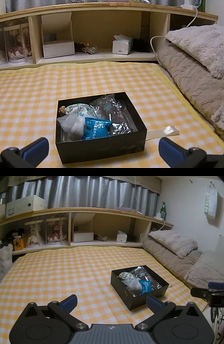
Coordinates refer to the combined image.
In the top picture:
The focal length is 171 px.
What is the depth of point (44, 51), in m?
0.851
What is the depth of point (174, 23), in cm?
94.0
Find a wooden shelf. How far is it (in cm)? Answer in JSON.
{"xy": [79, 6], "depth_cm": 69.7}
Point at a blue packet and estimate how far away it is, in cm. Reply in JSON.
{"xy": [96, 128], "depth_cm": 37.1}
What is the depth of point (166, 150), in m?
0.113
